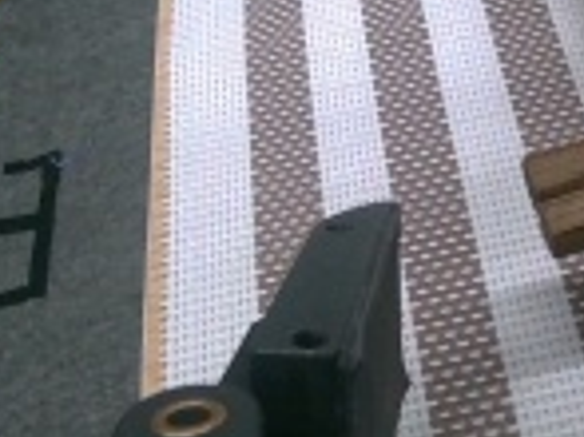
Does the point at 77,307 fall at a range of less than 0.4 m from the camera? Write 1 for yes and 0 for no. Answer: 0
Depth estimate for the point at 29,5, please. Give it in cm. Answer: Roughly 122.7 cm from the viewpoint.
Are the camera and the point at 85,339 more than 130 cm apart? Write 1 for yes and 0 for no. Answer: 0
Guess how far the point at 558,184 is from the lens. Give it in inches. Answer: Maybe 3.6 in.
